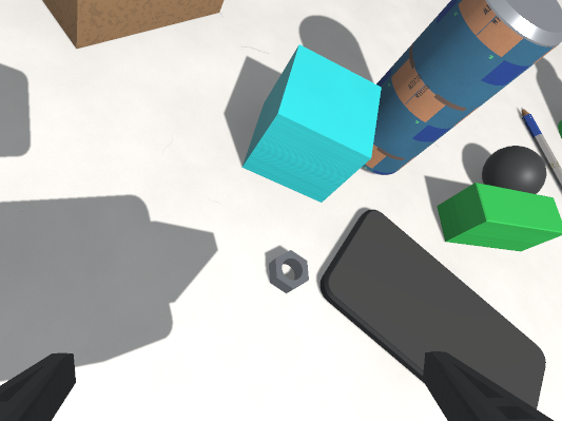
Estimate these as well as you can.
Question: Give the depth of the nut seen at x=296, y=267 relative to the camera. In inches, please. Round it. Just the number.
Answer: 10

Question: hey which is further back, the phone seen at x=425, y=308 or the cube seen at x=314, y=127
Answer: phone

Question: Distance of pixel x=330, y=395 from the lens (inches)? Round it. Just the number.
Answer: 9

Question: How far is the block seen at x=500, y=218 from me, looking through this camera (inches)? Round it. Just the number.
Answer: 11

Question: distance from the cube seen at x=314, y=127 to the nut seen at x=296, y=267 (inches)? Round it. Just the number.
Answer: 3

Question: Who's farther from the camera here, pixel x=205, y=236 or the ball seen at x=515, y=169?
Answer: ball seen at x=515, y=169

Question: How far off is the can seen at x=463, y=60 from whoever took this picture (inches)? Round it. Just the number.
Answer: 9

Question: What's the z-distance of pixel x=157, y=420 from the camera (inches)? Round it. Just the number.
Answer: 8

